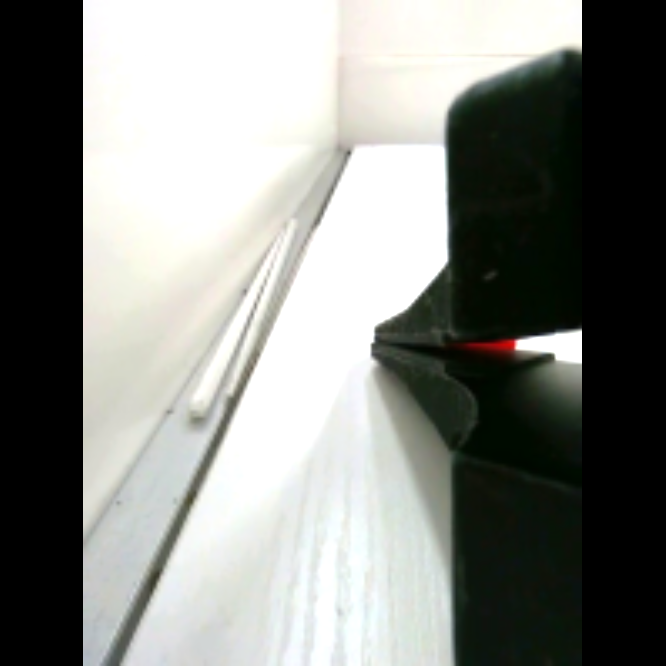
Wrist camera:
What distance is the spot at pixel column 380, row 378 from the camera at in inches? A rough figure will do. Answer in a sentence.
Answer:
The distance from the camera to the spot at pixel column 380, row 378 comes out to 5 in.
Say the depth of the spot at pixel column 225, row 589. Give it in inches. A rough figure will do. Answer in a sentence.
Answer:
The z-distance from the camera to the spot at pixel column 225, row 589 is 3 in.
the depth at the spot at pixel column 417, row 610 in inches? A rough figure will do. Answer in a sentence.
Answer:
The range from the camera to the spot at pixel column 417, row 610 is 3 in.
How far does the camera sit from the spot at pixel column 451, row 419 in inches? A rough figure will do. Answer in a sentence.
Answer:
The spot at pixel column 451, row 419 sits 3 in from the camera.
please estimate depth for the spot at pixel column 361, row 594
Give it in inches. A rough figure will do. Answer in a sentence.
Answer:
Along the camera's viewing axis, the spot at pixel column 361, row 594 is 3 in out.
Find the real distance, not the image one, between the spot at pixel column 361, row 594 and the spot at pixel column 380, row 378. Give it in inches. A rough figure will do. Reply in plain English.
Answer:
Straight-line distance, the spot at pixel column 361, row 594 to the spot at pixel column 380, row 378: 3 in.
